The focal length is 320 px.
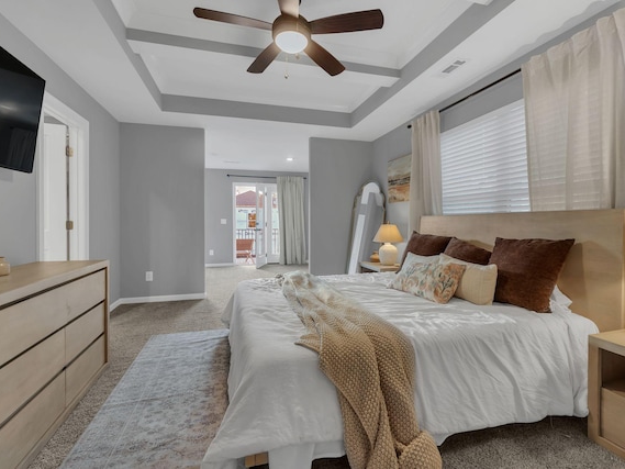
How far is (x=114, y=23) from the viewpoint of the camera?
2305 mm

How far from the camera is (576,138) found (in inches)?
78.4

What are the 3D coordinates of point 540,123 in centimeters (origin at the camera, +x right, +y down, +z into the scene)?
(163, -79, 223)

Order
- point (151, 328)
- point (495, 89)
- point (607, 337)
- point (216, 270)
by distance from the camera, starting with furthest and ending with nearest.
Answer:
1. point (216, 270)
2. point (151, 328)
3. point (495, 89)
4. point (607, 337)

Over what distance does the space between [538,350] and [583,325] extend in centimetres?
39

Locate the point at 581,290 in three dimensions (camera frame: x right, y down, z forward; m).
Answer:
(1.66, 0.34, 1.91)

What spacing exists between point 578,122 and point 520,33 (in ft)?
2.50

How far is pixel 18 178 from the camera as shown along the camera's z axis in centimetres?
228

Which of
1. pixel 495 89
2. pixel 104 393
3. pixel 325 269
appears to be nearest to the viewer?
pixel 104 393

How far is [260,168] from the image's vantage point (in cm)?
793

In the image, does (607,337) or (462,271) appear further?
(462,271)

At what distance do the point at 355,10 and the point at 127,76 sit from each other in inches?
82.0

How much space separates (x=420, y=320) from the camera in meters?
1.71

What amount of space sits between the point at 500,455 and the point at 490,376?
0.36 meters

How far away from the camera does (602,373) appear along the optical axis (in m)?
1.57

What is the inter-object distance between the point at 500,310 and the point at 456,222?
4.16ft

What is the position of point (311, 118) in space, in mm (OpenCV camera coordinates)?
(-8, -1568, 4352)

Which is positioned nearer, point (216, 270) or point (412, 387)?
point (412, 387)

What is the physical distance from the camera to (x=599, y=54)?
6.11ft

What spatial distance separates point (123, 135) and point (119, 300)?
215 centimetres

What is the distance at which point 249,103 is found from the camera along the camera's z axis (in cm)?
412

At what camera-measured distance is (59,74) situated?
2817mm
